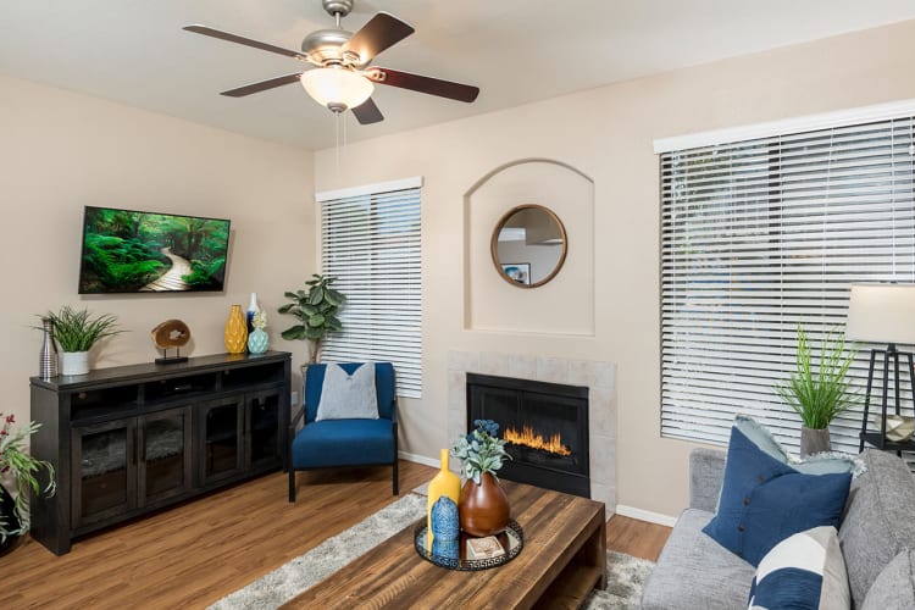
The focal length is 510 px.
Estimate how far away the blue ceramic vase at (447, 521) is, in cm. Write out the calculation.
Edges: (442, 496), (446, 540)
True size ~ 17.8 cm
Size in the image = sqrt((446 - 442)**2 + (540 - 496)**2) = 44 px
Depth = focal length * true size / size in the image = 510 * 17.8 / 44 = 206.3 cm
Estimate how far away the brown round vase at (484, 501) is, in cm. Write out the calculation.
Edges: (484, 472), (484, 537)
True size ~ 26.6 cm
Size in the image = 537 - 472 = 65 px
Depth = focal length * true size / size in the image = 510 * 26.6 / 65 = 208.7 cm
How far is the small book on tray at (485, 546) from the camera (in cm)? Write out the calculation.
Edges: (465, 554), (505, 549)
True size ~ 15.8 cm
Size in the image = sqrt((505 - 465)**2 + (554 - 549)**2) = 40 px
Depth = focal length * true size / size in the image = 510 * 15.8 / 40 = 201.4 cm
